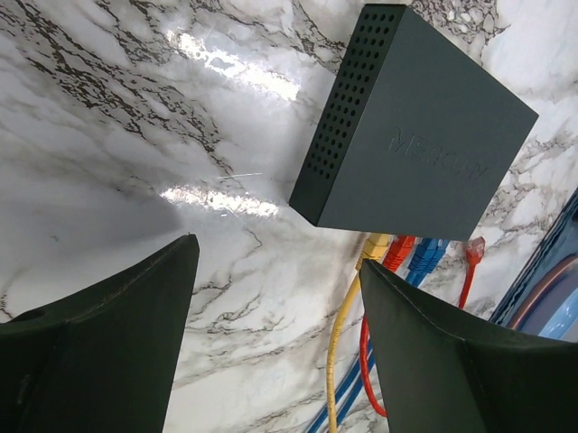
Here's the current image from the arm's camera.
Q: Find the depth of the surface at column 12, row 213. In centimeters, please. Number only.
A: 12.0
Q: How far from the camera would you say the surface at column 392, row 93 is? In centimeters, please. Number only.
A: 15.5
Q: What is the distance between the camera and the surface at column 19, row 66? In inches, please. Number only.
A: 4.1
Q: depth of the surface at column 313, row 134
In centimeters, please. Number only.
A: 17.4
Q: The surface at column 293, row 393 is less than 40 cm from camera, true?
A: Yes
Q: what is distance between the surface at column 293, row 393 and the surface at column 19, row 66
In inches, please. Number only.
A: 10.5
